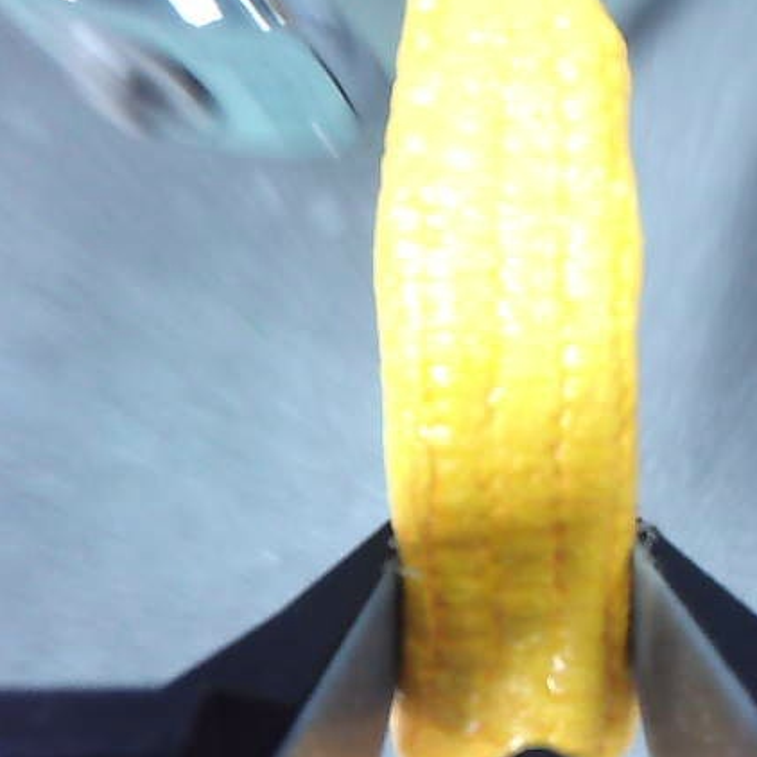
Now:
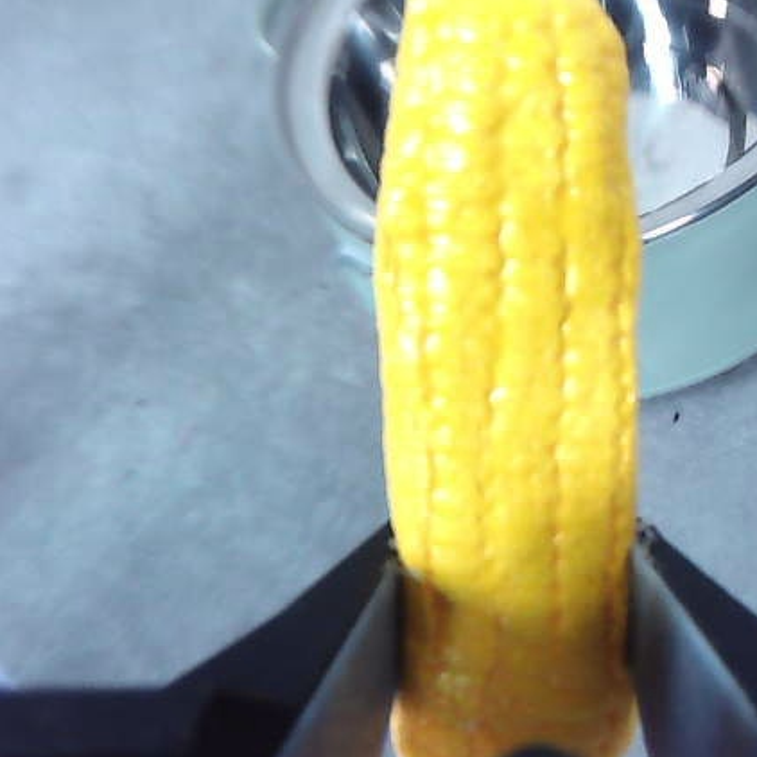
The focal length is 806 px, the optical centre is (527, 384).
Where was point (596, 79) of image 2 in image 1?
moved
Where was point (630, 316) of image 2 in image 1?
moved
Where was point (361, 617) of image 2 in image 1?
on the gripper
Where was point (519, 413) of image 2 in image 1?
moved
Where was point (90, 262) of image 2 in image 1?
out of view
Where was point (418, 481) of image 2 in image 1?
moved
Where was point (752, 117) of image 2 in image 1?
out of view
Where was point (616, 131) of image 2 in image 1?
moved
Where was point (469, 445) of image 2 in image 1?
moved
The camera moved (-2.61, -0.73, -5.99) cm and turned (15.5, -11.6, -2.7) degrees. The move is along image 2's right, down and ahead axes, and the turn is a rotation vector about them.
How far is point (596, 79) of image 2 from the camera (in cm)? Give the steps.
In image 1: it moved, so can't triangulate
Estimated depth ≈ 10.3 cm
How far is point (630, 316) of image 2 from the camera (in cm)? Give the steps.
In image 1: it moved, so can't triangulate
Estimated depth ≈ 10.6 cm
